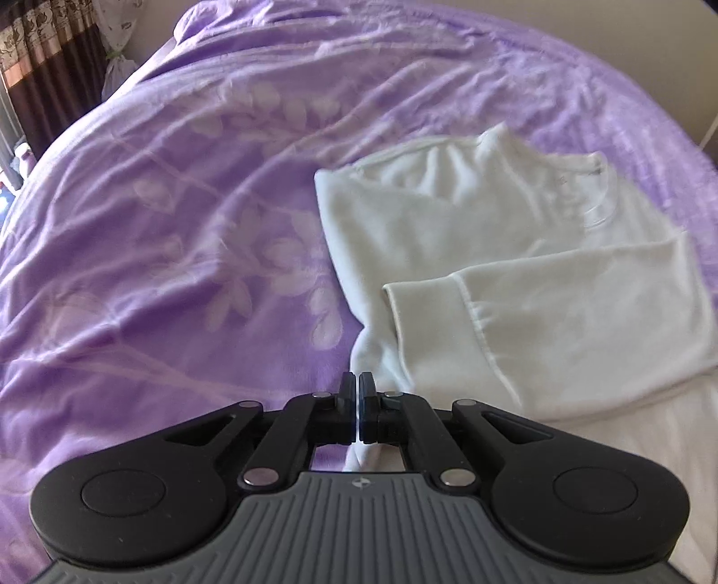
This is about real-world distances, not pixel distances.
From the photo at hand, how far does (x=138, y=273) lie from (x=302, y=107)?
221 millimetres

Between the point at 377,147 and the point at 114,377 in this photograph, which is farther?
the point at 377,147

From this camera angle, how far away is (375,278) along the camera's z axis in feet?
0.69

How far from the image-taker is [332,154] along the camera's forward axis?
27.0 centimetres

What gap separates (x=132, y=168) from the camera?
0.21m

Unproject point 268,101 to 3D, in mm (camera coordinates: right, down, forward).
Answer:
(-92, -192, 274)

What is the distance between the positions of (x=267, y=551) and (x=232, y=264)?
19.0 centimetres

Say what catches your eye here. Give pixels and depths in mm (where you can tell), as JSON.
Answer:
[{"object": "brown curtain", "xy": [40, 68]}, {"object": "beige wall", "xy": [628, 40]}, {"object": "purple bed cover", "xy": [179, 224], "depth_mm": 209}, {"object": "white long-sleeved shirt", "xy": [449, 233], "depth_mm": 239}]

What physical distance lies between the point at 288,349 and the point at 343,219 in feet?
0.32

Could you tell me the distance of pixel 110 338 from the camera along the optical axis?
0.16 meters

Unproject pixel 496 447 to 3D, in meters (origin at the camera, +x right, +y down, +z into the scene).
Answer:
(0.031, 0.035, 0.068)

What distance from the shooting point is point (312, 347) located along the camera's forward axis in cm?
19.1

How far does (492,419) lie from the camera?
8.5 cm

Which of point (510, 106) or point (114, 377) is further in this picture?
point (510, 106)

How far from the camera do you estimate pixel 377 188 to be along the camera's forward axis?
24.6 cm

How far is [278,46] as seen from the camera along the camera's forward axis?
36.0cm

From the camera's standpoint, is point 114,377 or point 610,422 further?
point 610,422

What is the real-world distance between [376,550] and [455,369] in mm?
152
